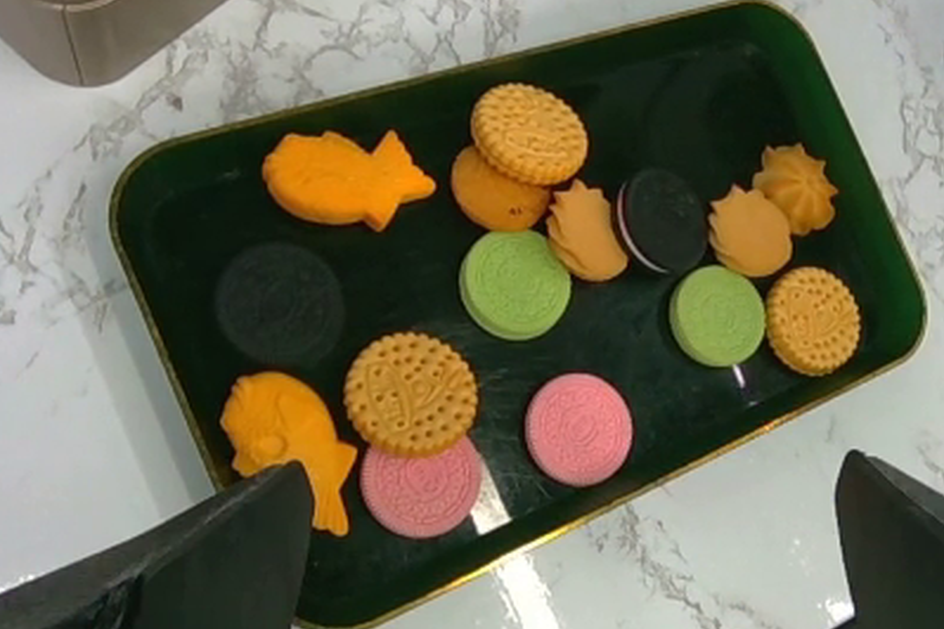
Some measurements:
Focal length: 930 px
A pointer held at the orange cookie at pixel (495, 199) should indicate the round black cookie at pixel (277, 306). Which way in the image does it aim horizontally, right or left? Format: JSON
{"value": "left"}

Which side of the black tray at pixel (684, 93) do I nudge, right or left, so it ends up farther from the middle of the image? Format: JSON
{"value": "left"}

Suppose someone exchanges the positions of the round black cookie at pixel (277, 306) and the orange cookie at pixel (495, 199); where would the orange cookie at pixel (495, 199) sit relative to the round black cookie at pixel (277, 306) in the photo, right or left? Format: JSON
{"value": "left"}

